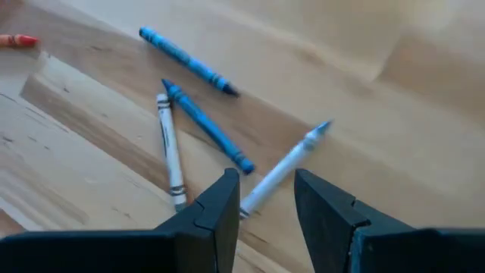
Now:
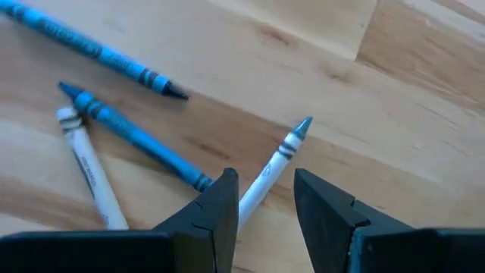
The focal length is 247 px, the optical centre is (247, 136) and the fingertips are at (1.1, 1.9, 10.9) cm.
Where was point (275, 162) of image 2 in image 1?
[296, 152]
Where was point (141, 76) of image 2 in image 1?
[211, 77]
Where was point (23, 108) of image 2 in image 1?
[140, 94]
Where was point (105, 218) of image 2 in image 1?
[170, 174]
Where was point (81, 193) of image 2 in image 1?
[159, 153]
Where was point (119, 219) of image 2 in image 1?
[178, 175]
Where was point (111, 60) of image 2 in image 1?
[195, 66]
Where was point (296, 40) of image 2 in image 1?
[329, 61]
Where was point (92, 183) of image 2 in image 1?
[167, 145]
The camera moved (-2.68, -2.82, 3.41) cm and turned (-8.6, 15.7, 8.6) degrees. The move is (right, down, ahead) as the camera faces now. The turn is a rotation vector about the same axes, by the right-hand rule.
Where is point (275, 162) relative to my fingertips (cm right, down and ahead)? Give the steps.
Same point in image 1: (296, 152)
Lens distortion: small
Without the rotation = (296, 152) rotated by (8.6, -15.7, -8.6) degrees = (227, 112)
Shift in y = 112 - 162 = -50 px
Pixels from centre = 112 - 136 = -24 px
Depth = (focal length * move down - pixels from centre * move ahead) / shift = (247 * (-2.82) - (-24) * 3.41) / (-50) = (-696.54 - (-81.84)) / (-50) = -614.7 / (-50) = 12.3 cm
Right of the camera = (x - centre x) * depth / focal length = (275 - 247) * 12.3 / 247 = 1.4 cm
Down from the camera = (y - centre y) * depth / focal length = (162 - 136) * 12.3 / 247 = 1.3 cm
From the fingertips = (right, down, depth) - fingertips = (1.4, 1.3, 12.3) - (1.1, 1.9, 10.9) = (0.3, -0.6, 1.4) cm
Would the fingertips close on that exact spot? maybe
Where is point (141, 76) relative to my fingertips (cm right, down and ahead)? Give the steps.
Same point in image 1: (211, 77)
Lens distortion: small
Without the rotation = (211, 77) rotated by (8.6, -15.7, -8.6) degrees = (120, 41)
Shift in y = 41 - 76 = -35 px
Pixels from centre = 41 - 136 = -95 px
Depth = (focal length * move down - pixels from centre * move ahead) / shift = (247 * (-2.82) - (-95) * 3.41) / (-35) = (-696.54 - (-323.95)) / (-35) = -372.59 / (-35) = 10.6 cm
Right of the camera = (x - centre x) * depth / focal length = (141 - 247) * 10.6 / 247 = -4.5 cm
Down from the camera = (y - centre y) * depth / focal length = (76 - 136) * 10.6 / 247 = -2.6 cm
From the fingertips = (right, down, depth) - fingertips = (-4.5, -2.6, 10.6) - (1.1, 1.9, 10.9) = (-5.6, -4.5, -0.3) cm
Would the fingertips close on that exact spot? no
